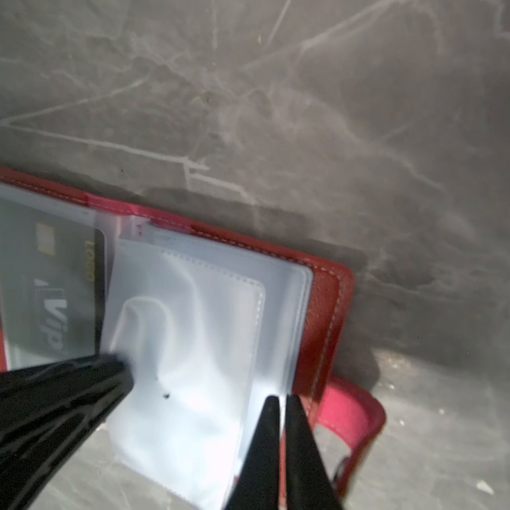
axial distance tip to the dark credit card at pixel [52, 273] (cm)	3.5
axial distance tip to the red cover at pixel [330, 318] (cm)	1.3
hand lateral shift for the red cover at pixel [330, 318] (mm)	right by 18
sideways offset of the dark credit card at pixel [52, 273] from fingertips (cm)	left by 9.0
